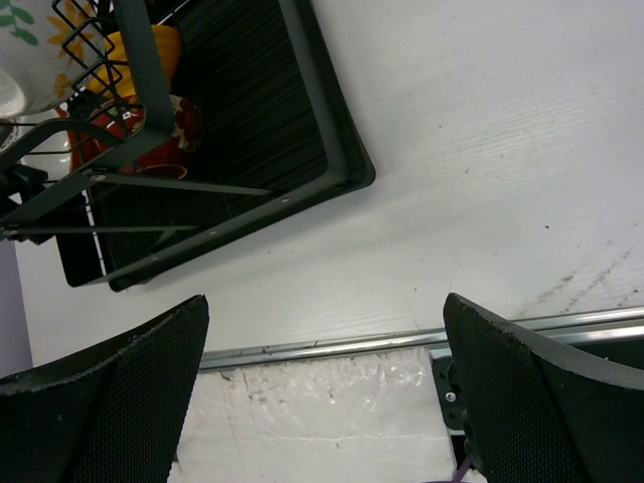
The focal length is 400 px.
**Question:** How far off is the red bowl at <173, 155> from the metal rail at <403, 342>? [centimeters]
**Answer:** 30.3 cm.

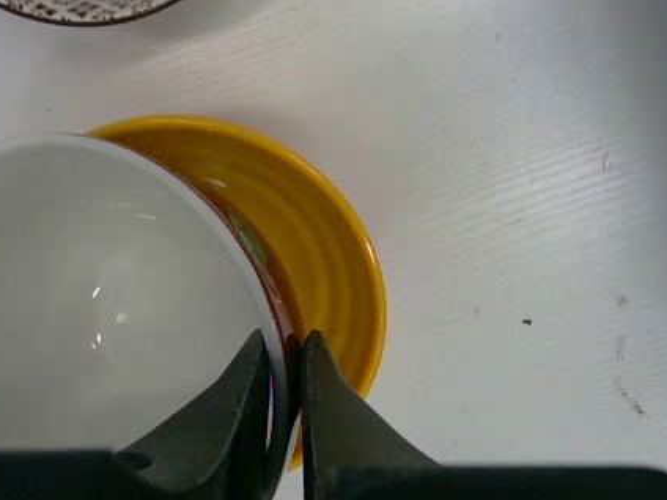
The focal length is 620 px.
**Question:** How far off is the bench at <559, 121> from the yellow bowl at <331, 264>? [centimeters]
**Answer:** 10.5 cm.

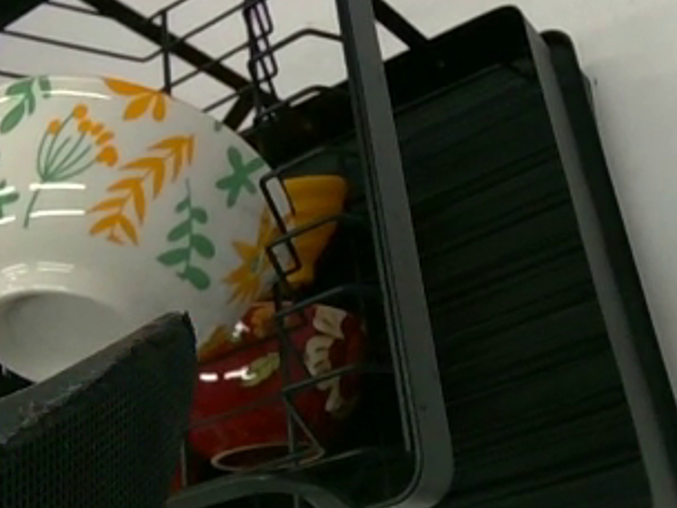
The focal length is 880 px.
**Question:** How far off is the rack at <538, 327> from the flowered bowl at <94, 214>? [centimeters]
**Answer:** 29.5 cm.

